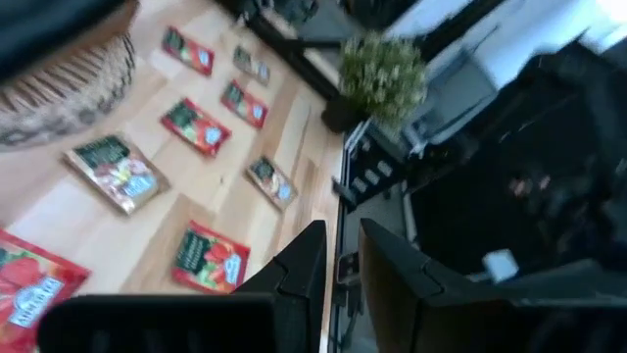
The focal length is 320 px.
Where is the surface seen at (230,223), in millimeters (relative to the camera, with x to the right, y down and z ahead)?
(-98, 50, 368)

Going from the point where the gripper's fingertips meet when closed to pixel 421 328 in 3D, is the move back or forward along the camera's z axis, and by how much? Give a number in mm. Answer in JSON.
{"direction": "back", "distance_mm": 52}

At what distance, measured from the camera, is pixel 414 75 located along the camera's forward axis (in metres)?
0.57

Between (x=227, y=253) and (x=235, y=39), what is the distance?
0.43 metres

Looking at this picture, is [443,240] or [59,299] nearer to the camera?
[59,299]

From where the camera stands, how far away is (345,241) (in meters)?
0.50

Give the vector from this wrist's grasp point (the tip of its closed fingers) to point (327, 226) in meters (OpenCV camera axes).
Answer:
(0.009, 0.053, 0.387)

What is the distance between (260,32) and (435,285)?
69.9 centimetres

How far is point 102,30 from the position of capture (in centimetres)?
34.3

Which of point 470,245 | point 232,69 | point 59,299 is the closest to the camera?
point 59,299

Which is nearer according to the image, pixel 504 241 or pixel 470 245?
pixel 504 241

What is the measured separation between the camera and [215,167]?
1.296 feet

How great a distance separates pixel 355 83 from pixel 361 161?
0.29 m

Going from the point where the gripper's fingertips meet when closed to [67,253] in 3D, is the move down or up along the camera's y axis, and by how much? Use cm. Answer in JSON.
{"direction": "down", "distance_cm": 3.8}

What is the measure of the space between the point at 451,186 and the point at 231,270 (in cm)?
269.8

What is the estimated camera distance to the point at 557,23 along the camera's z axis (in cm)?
281.5

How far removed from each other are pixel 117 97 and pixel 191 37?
0.21m

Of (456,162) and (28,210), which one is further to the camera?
(456,162)

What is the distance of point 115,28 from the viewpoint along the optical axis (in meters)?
0.36

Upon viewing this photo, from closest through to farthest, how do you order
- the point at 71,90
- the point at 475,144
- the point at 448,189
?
the point at 71,90 < the point at 475,144 < the point at 448,189

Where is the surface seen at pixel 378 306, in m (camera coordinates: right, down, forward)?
(0.016, 0.033, 0.082)

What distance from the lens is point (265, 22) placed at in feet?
2.25

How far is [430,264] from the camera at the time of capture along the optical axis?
0.07m

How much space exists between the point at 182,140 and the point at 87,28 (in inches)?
5.51

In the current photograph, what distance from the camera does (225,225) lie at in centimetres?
36.2

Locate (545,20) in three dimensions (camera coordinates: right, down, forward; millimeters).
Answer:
(2148, -1491, 2936)

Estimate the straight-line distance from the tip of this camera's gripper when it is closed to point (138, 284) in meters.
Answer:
0.23
